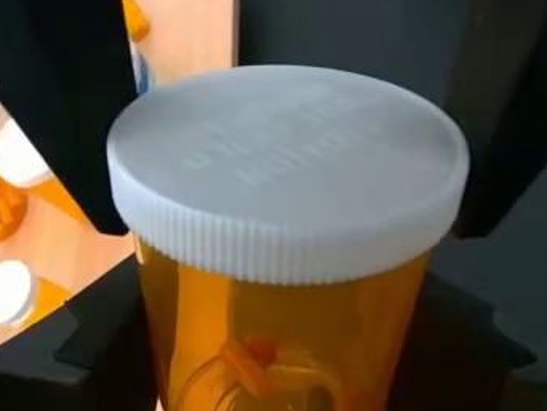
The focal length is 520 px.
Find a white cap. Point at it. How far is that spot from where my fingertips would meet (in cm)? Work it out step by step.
Where the fingertips would meet: at (262, 271), depth ≈ 11.0 cm
White cap: at (288, 168), depth ≈ 5.4 cm
Forward = object depth - fingertip depth = 5.4 - 11.0 = -5.6 cm
Right of the fingertips ≈ -0.2 cm
Down from the fingertips ≈ -2.0 cm
Total distance = √(forward² + right² + down²) = √((-5.6)² + (-0.2)² + (-2.0)²) = 5.9 cm
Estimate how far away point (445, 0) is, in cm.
32.5
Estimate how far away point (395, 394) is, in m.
0.085
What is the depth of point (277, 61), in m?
0.352
